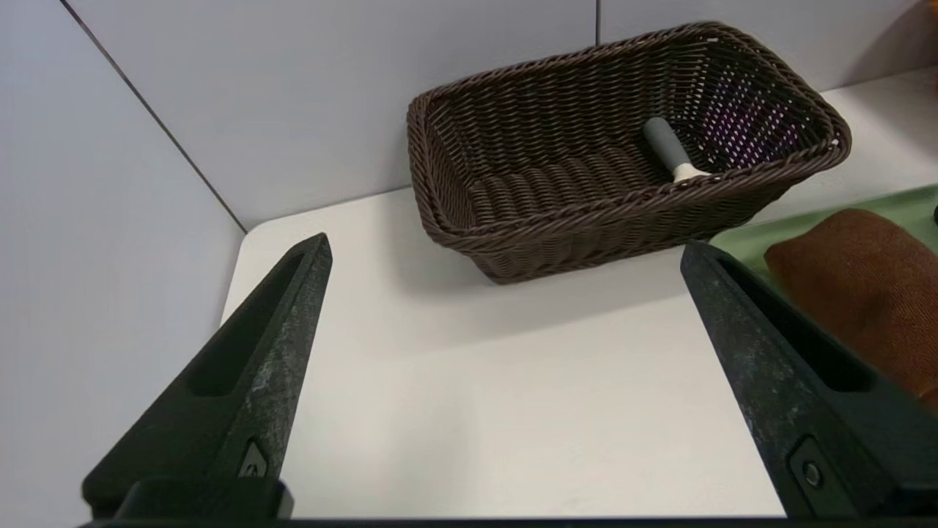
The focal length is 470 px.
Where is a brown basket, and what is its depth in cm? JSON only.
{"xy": [548, 193], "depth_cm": 44.9}
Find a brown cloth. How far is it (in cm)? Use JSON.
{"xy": [854, 270], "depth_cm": 28.9}
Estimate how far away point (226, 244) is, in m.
0.49
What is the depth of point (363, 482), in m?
0.32
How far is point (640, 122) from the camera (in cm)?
46.4
